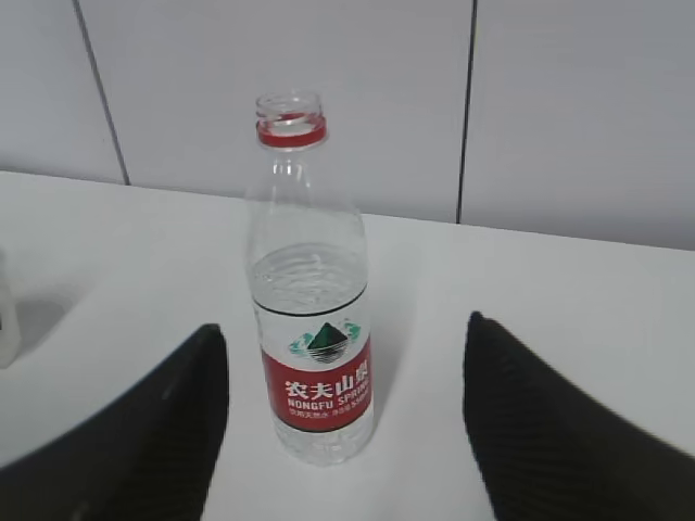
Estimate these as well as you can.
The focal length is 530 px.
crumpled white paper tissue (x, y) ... Can't see any crumpled white paper tissue
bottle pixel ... x=313, y=327
